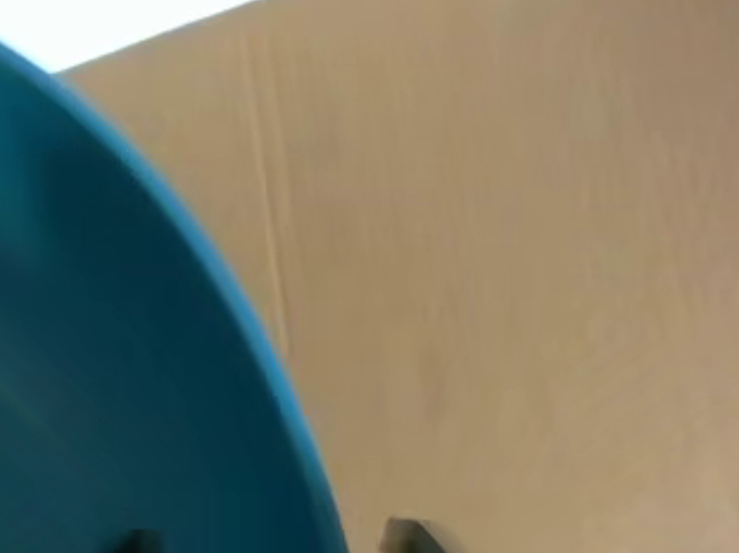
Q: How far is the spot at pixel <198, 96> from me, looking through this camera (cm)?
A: 42.2
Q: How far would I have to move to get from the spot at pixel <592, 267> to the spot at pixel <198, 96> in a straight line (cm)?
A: 22.4
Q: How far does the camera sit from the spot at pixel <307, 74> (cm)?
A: 40.9
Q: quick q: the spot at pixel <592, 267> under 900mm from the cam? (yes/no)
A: Yes
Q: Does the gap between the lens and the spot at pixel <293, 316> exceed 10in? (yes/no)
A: Yes
